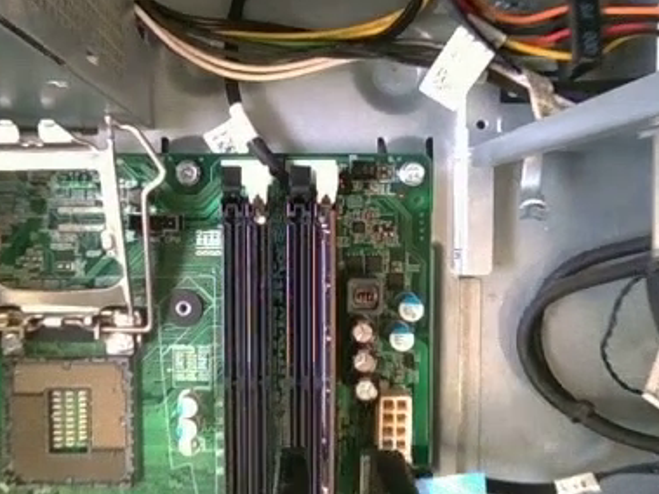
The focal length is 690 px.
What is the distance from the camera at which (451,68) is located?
20.0 centimetres

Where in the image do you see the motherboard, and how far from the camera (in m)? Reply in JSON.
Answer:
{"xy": [181, 305], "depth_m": 0.220}

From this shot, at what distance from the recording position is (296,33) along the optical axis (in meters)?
0.221

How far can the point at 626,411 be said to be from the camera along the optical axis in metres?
0.244

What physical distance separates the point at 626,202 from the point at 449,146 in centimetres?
6.6

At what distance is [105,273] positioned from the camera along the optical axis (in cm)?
21.8

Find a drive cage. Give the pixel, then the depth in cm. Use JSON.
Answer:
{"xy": [642, 94], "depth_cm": 12.0}

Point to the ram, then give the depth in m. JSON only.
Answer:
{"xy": [327, 357], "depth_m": 0.210}

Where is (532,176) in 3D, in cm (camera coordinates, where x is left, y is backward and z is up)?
(-6.4, -22.1, 2.2)

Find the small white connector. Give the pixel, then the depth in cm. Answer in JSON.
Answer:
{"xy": [393, 423], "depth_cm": 21.6}

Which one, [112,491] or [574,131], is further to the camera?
[112,491]

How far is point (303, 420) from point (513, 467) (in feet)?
0.279

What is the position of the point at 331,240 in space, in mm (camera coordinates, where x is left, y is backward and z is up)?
(0, -210, 2)

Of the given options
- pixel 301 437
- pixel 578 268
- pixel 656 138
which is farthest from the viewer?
pixel 578 268

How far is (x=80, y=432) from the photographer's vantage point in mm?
220

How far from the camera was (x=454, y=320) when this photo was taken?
239 millimetres

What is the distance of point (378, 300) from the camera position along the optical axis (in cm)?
21.9

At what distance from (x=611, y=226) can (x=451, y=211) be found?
58 mm

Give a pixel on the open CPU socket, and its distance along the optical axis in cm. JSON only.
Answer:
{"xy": [70, 427], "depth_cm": 21.9}

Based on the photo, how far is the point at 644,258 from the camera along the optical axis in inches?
8.93

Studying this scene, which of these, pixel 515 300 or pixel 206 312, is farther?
pixel 515 300

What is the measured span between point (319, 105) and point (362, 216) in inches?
1.62
